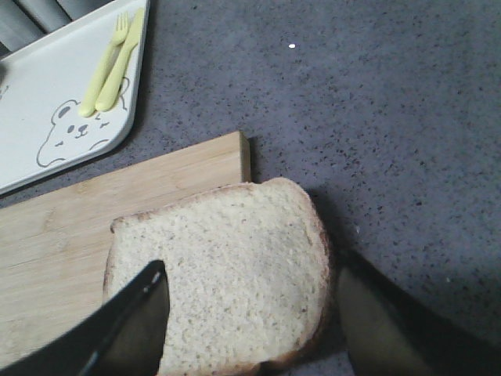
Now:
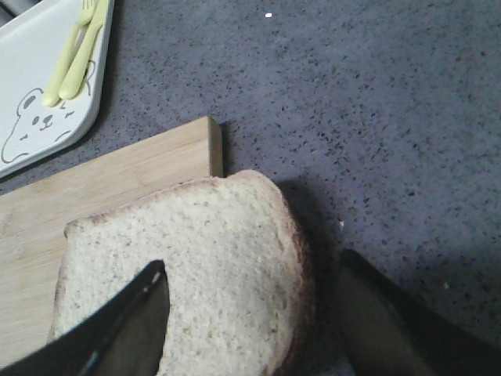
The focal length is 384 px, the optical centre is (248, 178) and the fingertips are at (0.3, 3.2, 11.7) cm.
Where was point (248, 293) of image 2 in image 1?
[281, 279]
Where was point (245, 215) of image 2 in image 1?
[277, 215]
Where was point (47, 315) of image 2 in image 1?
[91, 300]
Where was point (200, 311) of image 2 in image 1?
[239, 294]
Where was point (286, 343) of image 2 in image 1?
[315, 320]
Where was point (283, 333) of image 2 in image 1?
[313, 312]
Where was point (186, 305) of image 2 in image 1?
[226, 289]
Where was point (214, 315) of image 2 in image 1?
[252, 297]
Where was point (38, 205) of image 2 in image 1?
[79, 205]
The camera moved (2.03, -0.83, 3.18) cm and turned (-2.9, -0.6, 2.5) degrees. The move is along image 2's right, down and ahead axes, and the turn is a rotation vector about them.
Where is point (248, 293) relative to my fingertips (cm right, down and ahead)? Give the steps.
Match in image 1: (281, 279)
Lens distortion: small
Without the rotation = (281, 279) rotated by (2.9, 0.6, -2.5) degrees = (289, 257)
Disparity in x = 289 − 248 = 41 px
Pixels from centre = 289 − 248 = 41 px
Depth = (focal length × move right − pixels from centre × move ahead) ÷ disparity = (384 × 2.03 − 41 × 3.18) ÷ 41 = (779.52 − 130.38) ÷ 41 = 649.14 ÷ 41 = 15.8 cm
Right of the camera = (x − centre x) × depth ÷ focal length = (248 − 248) × 15.8 ÷ 384 = 0.0 cm
Down from the camera = (y − centre y) × depth ÷ focal length = (293 − 178) × 15.8 ÷ 384 = 4.7 cm
Offset = (right, down, depth) − fingertips = (0.0, 4.7, 15.8) − (0.3, 3.2, 11.7) = (-0.3, 1.5, 4.1) cm
Would closing now pinch that exact spot? no
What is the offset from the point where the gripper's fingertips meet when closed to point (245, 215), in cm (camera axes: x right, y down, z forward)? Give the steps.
Match in image 1: (277, 215)
Lens distortion: small
Without the rotation = (277, 215) rotated by (2.9, 0.6, -2.5) degrees = (282, 194)
Disparity in x = 282 − 245 = 37 px
Pixels from centre = 282 − 248 = 34 px
Depth = (focal length × move right − pixels from centre × move ahead) ÷ disparity = (384 × 2.03 − 34 × 3.18) ÷ 37 = (779.52 − 108.12) ÷ 37 = 671.4 ÷ 37 = 18.1 cm
Right of the camera = (x − centre x) × depth ÷ focal length = (245 − 248) × 18.1 ÷ 384 = -0.1 cm
Down from the camera = (y − centre y) × depth ÷ focal length = (215 − 178) × 18.1 ÷ 384 = 1.7 cm
Offset = (right, down, depth) − fingertips = (-0.1, 1.7, 18.1) − (0.3, 3.2, 11.7) = (-0.4, -1.5, 6.4) cm
Would closing now pinch that exact spot? no
